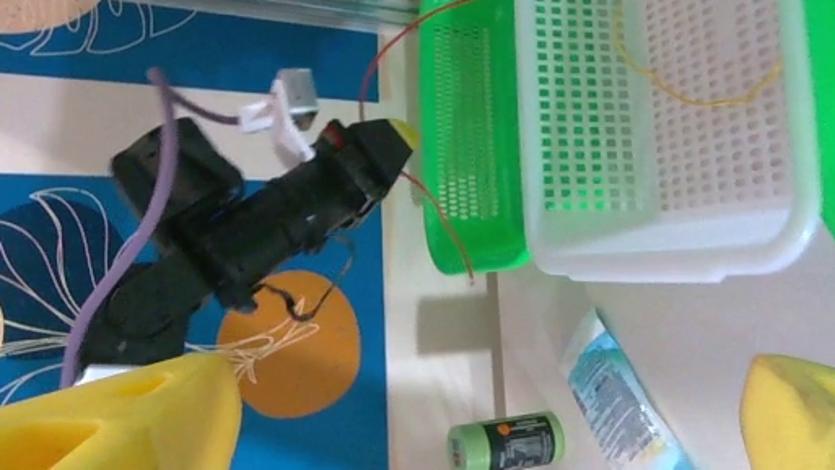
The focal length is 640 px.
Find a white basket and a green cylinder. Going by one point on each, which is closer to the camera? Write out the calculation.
White basket: pixel (653, 189), depth: about 52.1 cm
Green cylinder: pixel (497, 446), depth: about 60.9 cm
Comparison: 52.1 < 60.9
Closer to the camera: white basket
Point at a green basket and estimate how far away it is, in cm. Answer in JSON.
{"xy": [469, 75], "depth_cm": 78.8}
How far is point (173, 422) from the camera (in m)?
0.08
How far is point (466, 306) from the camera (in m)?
0.83
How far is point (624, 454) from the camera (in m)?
0.54
